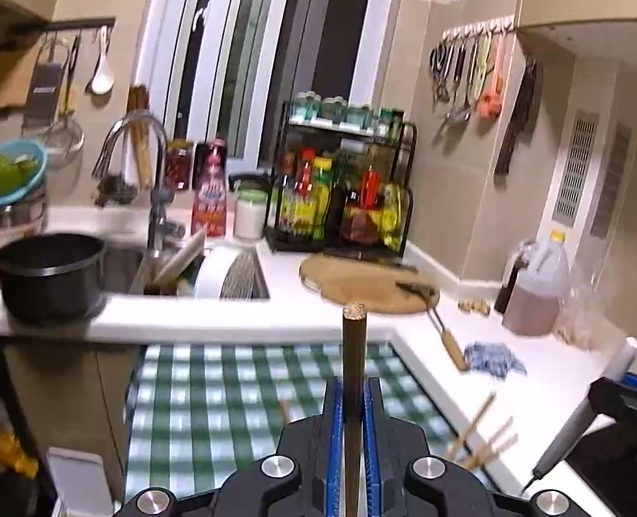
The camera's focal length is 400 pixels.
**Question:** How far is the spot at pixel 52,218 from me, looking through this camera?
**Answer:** Depth: 41.2in.

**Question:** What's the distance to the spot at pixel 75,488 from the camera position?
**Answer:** 27.5in or so.

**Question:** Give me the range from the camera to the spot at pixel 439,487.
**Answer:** Close to 2.7in.

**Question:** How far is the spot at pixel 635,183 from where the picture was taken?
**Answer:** Around 30.3in.

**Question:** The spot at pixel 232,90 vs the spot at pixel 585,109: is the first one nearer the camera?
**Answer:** Nope

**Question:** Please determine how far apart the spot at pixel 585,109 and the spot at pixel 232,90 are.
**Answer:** Straight line: 40.6in.

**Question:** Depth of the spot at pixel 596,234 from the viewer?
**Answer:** Roughly 32.5in from the viewpoint.

